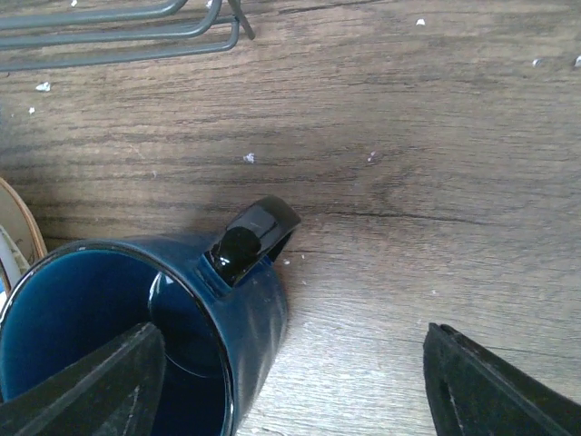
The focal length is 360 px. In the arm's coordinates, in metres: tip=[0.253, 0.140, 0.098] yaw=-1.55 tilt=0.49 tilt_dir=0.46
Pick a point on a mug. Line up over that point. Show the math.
Mug: at (211, 291)
Going straight down, the gripper lands at: (332, 286)
Error right in the image ≈ -0.029 m
Error up in the image ≈ 0.012 m
Image right, in the arm's axes = (cos(yaw), sin(yaw)) = (cos(-1.55), sin(-1.55)) = (0.021, -1.000)
Image up, in the arm's axes = (-sin(yaw), cos(yaw)) = (1.000, 0.021)
Move = error right * image right + error up * image up = -0.029 * (0.021, -1.000) + 0.012 * (1.000, 0.021) = (0.011, 0.029) m
New position = tip + move = (0.253, 0.140) + (0.011, 0.029) = (0.264, 0.169) m
Distance to move = sqrt(0.011^2 + 0.029^2) = 0.031 m
Lined up already (within 0.02 m)? 0.031 >= 0.02, so no
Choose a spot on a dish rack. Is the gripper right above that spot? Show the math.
Dish rack: at (160, 29)
Going straight down, the gripper lands at: (332, 286)
Error right in the image ≈ -0.096 m
Error up in the image ≈ 0.140 m
Image right, in the arm's axes = (cos(yaw), sin(yaw)) = (cos(-1.55), sin(-1.55)) = (0.021, -1.000)
Image up, in the arm's axes = (-sin(yaw), cos(yaw)) = (1.000, 0.021)
Move = error right * image right + error up * image up = -0.096 * (0.021, -1.000) + 0.140 * (1.000, 0.021) = (0.138, 0.099) m
New position = tip + move = (0.253, 0.140) + (0.138, 0.099) = (0.391, 0.239) m
Distance to move = sqrt(0.138^2 + 0.099^2) = 0.170 m
Lined up (within 0.02 m)? 0.170 >= 0.02, so no
